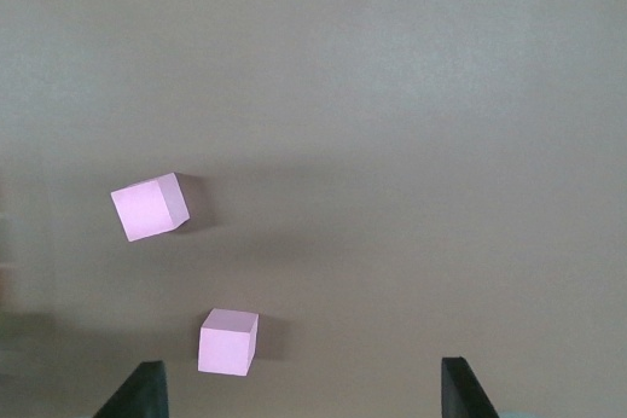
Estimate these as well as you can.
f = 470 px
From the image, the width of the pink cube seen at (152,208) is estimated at 78 mm.
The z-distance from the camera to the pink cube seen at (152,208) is 547 mm.
